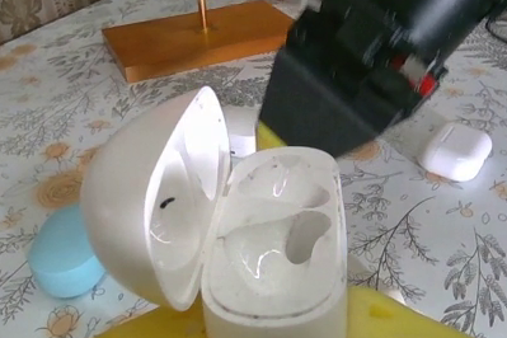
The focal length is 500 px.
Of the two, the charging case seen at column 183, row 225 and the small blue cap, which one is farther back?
the small blue cap

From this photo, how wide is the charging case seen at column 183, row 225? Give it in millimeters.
44 mm

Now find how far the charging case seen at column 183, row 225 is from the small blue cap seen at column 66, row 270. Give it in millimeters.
219 mm

